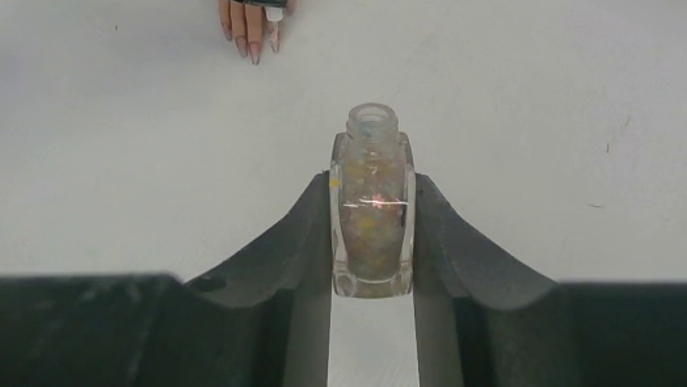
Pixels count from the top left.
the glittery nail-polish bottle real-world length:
47 millimeters.
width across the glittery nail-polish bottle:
19 millimeters.
